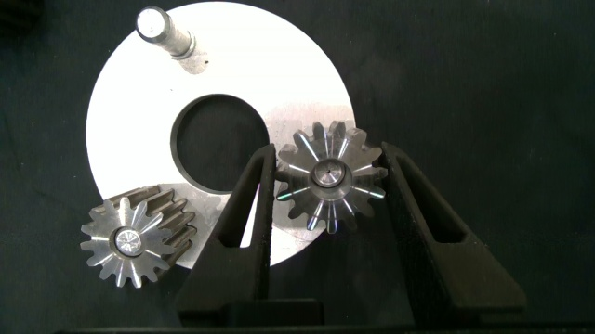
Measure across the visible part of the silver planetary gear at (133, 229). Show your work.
True span ≈ 3.9 cm
Edges: (107, 199), (168, 268)
Span in the image = √((168 − 107)² + (268 − 199)²) = 92 px
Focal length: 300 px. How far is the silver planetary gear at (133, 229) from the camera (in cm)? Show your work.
Distance = focal length × true span / span in the image = 300 × 3.9 / 92 = 12.7 cm
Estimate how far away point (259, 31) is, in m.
0.144
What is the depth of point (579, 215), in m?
0.159
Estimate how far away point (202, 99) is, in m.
0.154
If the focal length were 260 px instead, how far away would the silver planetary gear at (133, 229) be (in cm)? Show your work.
Distance = focal length × true span / span in the image = 260 × 3.9 / 92 = 11.0 cm
